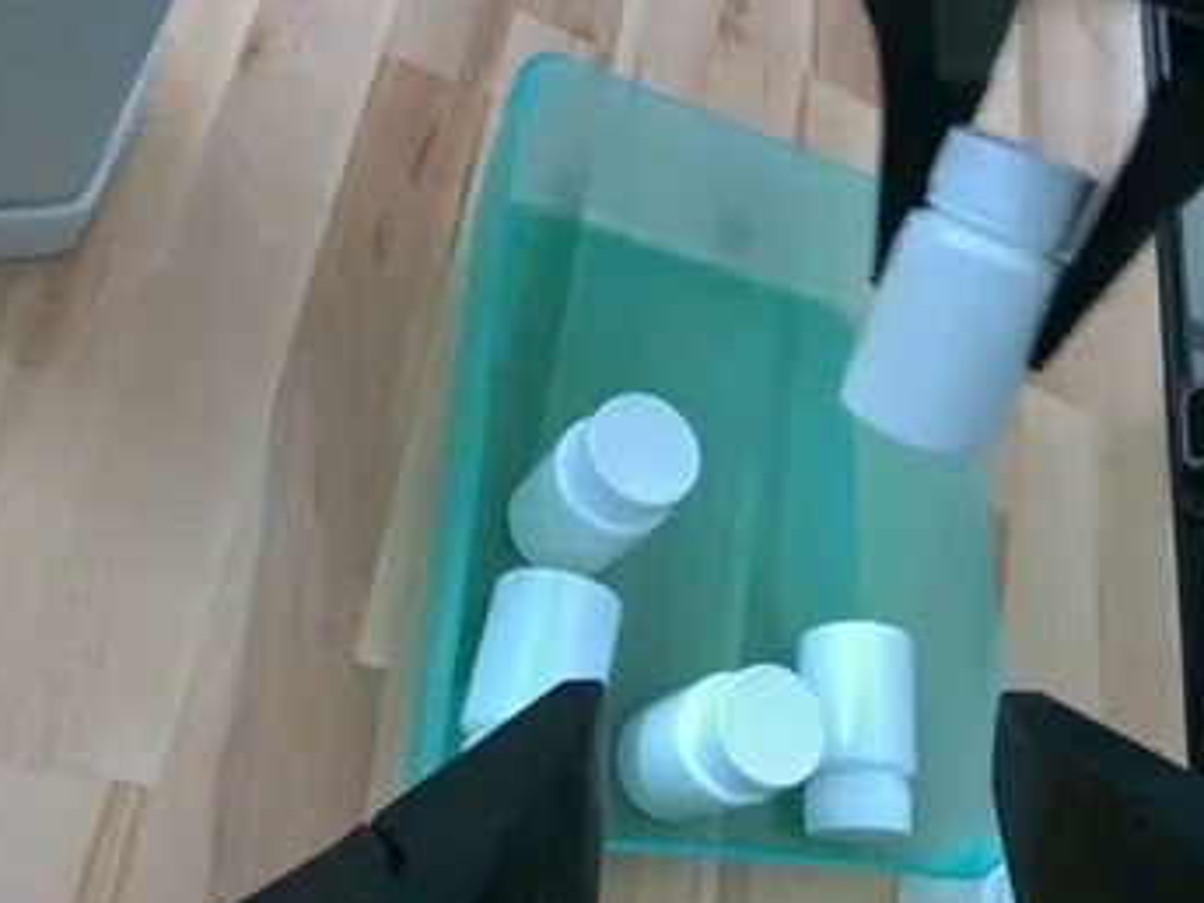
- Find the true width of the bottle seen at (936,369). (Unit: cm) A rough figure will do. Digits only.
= 4
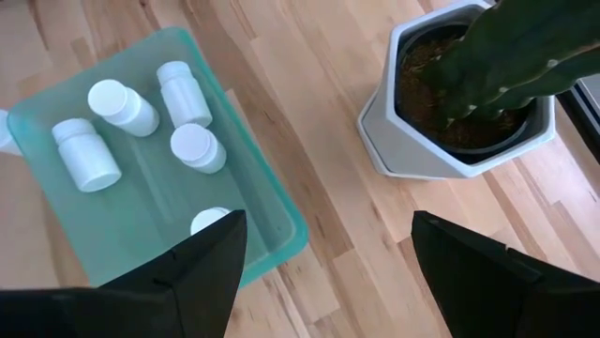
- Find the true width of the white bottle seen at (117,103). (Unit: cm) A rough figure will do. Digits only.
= 4
